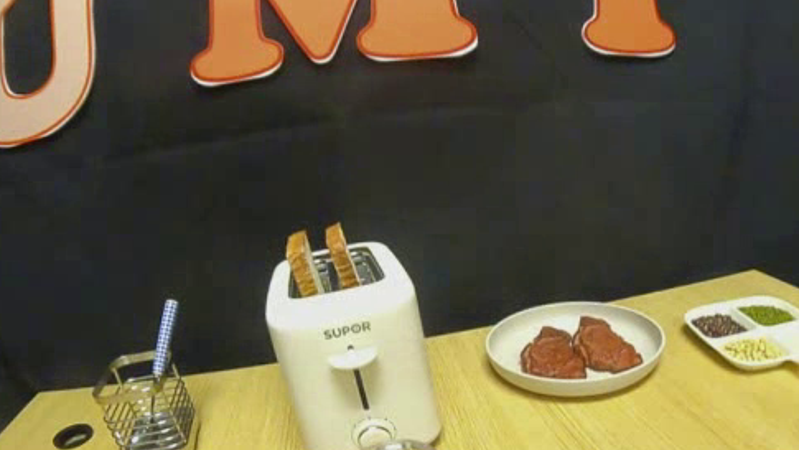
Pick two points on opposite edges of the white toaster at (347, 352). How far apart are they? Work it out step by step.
True size ≈ 11.5 cm
Opposite edges: (283, 371), (422, 332)
Size in the image = √((422 − 283)² + (371 − 332)²) = 144 px
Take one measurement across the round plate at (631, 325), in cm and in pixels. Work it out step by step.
True size ≈ 19.8 cm
Opposite edges: (486, 349), (663, 349)
Size in the image = 663 − 486 = 177 px
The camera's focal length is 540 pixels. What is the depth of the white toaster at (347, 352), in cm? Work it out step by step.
Distance = focal length × true size ÷ size in the image = 540 × 11.5 ÷ 144 = 43.1 cm
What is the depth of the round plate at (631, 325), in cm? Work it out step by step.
Distance = focal length × true size ÷ size in the image = 540 × 19.8 ÷ 177 = 60.4 cm
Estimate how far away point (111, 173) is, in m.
0.60
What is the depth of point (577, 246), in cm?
76.2
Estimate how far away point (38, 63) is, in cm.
52.0
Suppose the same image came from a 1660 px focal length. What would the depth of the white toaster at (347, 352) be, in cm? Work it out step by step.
Distance = focal length × true size ÷ size in the image = 1660 × 11.5 ÷ 144 = 132.6 cm
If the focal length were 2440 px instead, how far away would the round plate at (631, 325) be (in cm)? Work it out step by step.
Distance = focal length × true size ÷ size in the image = 2440 × 19.8 ÷ 177 = 272.9 cm
